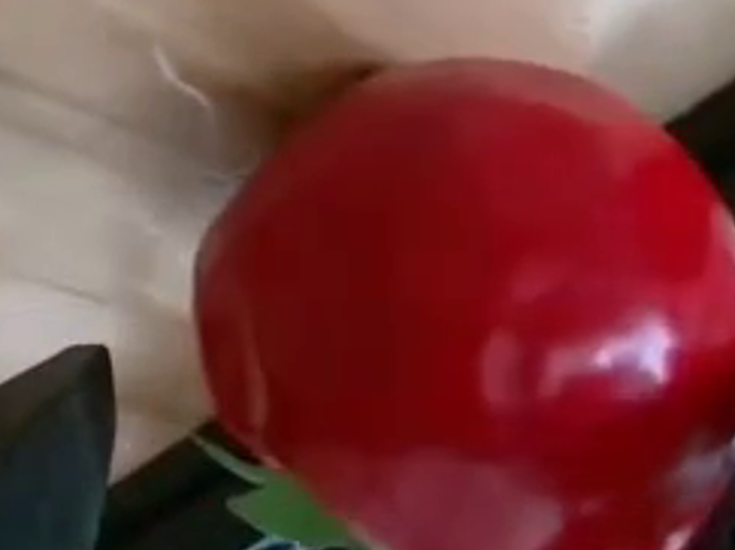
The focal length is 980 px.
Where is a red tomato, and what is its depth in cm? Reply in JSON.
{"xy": [473, 279], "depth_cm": 9.6}
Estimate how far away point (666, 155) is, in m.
0.106
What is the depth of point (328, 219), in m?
0.104
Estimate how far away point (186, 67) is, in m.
0.120
